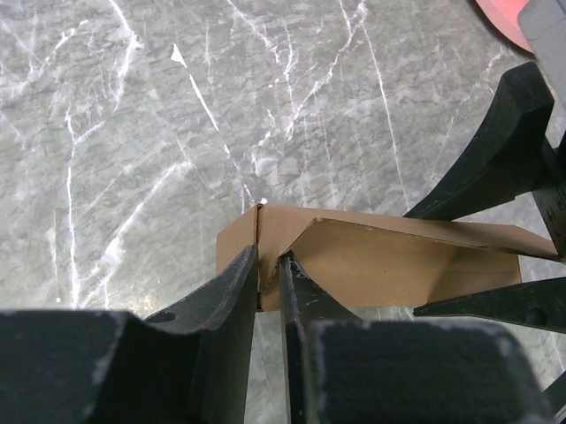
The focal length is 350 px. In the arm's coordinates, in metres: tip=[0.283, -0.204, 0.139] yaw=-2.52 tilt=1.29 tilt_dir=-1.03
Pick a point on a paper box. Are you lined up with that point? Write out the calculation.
Paper box: pixel (370, 260)
Going straight down, the gripper lands at: (264, 259)
Error right in the picture ≈ 0.057 m
Error up in the picture ≈ 0.007 m
Picture right, in the arm's axes = (cos(yaw), sin(yaw)) = (cos(-2.52), sin(-2.52)) = (-0.813, -0.582)
Picture up, in the arm's axes = (-sin(yaw), cos(yaw)) = (0.582, -0.813)
Move = error right × picture right + error up × picture up = 0.057 × (-0.813, -0.582) + 0.007 × (0.582, -0.813) = (-0.042, -0.039) m
Target = tip + move = (0.283, -0.204) + (-0.042, -0.039) = (0.241, -0.243) m
Distance to move = √((-0.042)² + (-0.039)²) = 0.057 m
Lined up (within 0.02 m)? 0.057 ≥ 0.02, so no
